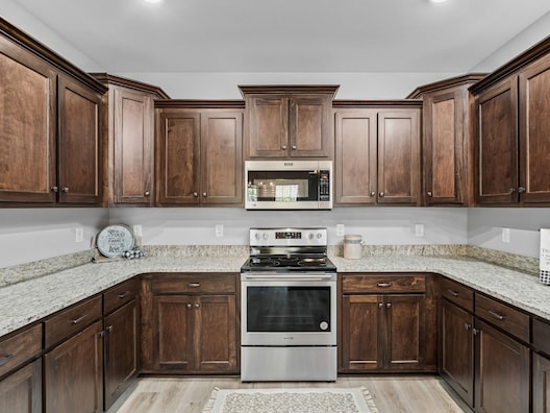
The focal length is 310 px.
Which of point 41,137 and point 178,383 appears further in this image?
point 178,383

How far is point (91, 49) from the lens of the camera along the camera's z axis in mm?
2878

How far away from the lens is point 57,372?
5.58 ft

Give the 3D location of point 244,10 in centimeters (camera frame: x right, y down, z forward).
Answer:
(-21, -140, 226)

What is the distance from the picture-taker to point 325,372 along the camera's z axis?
251 centimetres

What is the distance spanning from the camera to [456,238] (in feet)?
10.2

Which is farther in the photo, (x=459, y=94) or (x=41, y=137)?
(x=459, y=94)

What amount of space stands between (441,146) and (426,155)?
5.5 inches

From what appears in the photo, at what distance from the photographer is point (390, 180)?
9.29 feet

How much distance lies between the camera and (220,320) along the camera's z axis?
261cm

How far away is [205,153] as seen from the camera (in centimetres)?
290

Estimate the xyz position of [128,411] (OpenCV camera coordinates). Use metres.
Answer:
(-1.02, 1.43, 2.28)

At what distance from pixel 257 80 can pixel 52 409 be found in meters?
2.95

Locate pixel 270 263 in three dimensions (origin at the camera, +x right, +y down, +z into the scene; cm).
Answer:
(-3, 49, 275)

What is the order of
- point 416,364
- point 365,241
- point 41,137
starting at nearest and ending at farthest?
point 41,137, point 416,364, point 365,241

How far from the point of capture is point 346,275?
2.56 metres

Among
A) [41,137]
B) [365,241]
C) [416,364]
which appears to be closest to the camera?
[41,137]

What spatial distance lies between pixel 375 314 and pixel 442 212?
1.35 metres

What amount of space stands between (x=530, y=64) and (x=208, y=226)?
2876 millimetres

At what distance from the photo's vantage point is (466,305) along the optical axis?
210 cm

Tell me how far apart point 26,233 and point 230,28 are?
212 cm

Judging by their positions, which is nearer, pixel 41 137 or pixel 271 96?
pixel 41 137

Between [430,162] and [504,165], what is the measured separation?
2.12 ft
